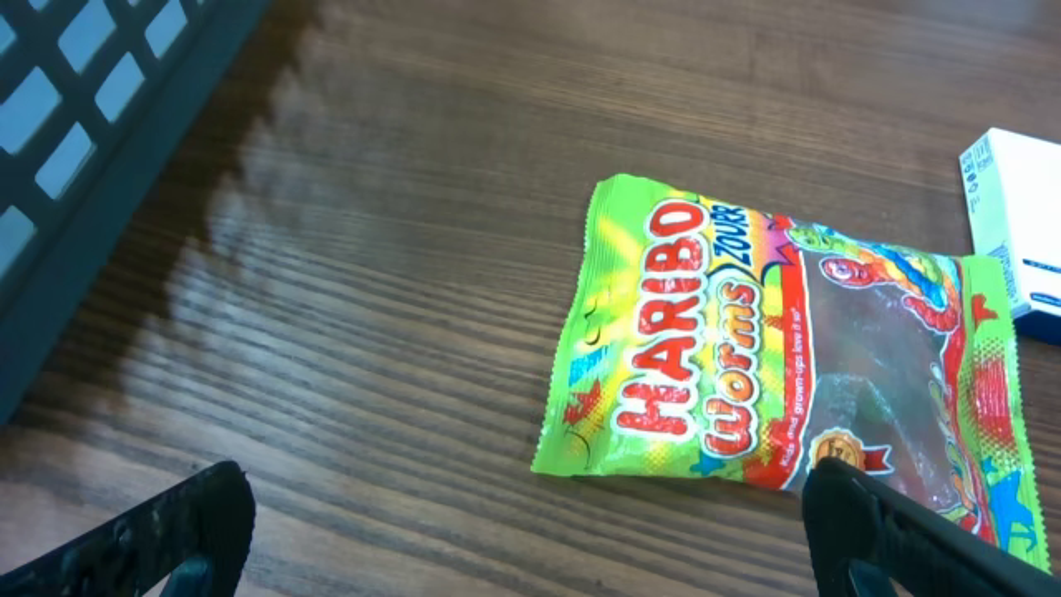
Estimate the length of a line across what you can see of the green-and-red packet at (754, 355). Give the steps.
True size: about 17.7 cm
Endpoints: (567, 320), (1020, 407)
Size in pixels = sqrt((1020 - 567)^2 + (407 - 320)^2) = 461 px
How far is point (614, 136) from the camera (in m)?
0.277
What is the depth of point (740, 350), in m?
0.184
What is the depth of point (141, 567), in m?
0.068
